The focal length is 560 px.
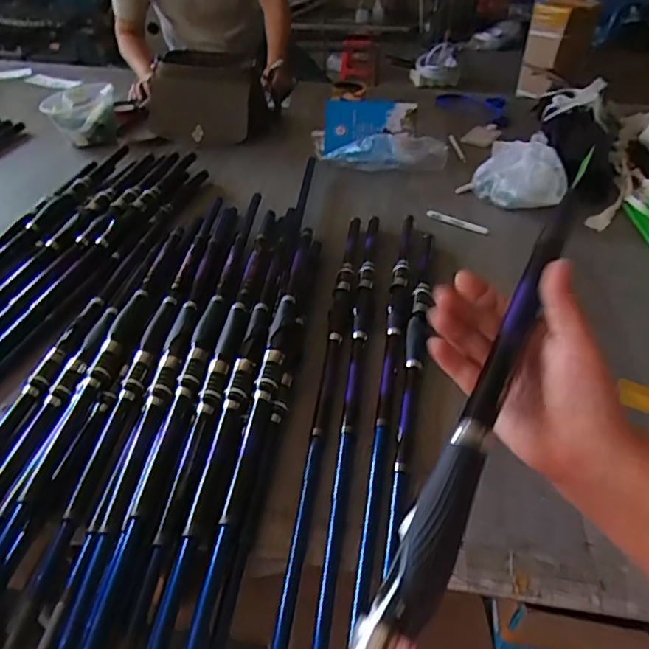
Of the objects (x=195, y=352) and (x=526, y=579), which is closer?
(x=526, y=579)

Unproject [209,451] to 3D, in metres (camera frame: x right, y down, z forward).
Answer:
(-0.124, 0.137, 0.598)

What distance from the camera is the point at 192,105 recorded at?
4.273 feet

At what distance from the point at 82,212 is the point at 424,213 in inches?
24.88

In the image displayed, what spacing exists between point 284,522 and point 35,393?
349 mm

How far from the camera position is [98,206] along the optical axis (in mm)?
974

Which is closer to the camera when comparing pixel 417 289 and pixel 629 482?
pixel 629 482

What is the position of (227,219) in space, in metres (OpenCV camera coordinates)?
(-0.170, -0.185, 0.976)

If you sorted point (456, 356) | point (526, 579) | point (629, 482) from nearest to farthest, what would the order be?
1. point (629, 482)
2. point (456, 356)
3. point (526, 579)

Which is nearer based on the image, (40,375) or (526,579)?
(526,579)

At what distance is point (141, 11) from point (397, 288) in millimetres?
1324

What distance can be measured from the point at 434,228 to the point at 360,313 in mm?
351

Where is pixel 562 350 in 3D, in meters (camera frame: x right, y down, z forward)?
(0.136, 0.015, 0.317)

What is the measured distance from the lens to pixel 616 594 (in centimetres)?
51.9

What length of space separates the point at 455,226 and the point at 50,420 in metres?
0.77

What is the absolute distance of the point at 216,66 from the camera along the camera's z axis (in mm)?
1336

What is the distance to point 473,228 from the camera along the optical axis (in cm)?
104.3

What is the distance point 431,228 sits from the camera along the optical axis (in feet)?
3.55

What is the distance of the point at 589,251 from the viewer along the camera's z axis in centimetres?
101.6

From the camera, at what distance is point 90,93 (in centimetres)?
128.9

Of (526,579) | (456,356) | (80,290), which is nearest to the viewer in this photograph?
(456,356)

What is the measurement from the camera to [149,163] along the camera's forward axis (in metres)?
1.17

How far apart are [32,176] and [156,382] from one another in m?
0.74
